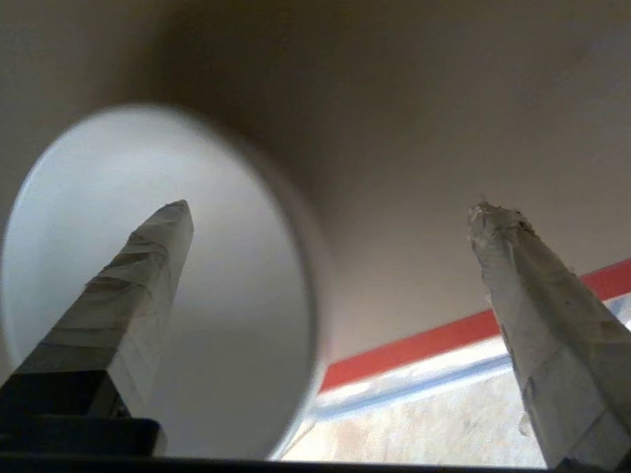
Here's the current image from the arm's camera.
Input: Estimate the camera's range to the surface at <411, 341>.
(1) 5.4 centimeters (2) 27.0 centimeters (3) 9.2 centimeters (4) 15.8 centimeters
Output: (4)
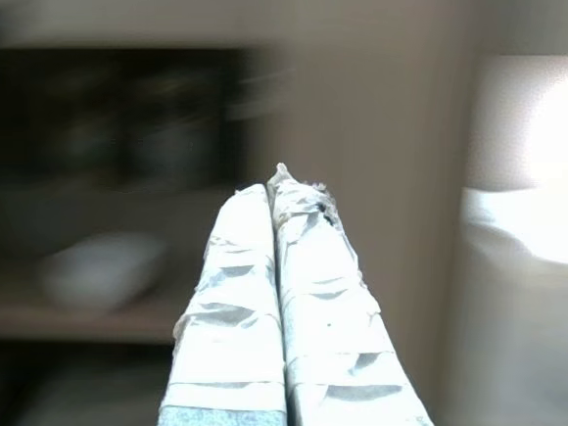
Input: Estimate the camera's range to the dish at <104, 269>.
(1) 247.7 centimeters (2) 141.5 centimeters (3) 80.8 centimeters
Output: (3)
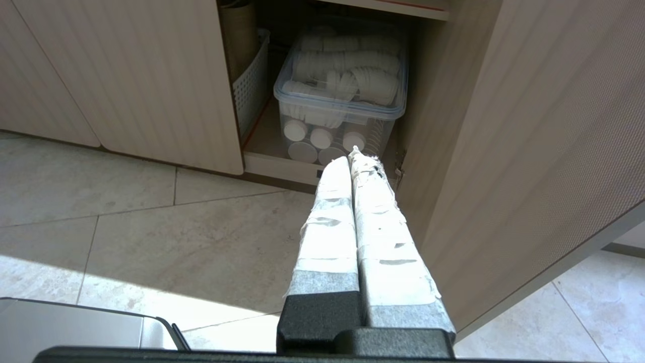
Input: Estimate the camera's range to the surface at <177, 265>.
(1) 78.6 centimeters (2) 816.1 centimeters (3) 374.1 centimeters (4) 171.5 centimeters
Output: (1)
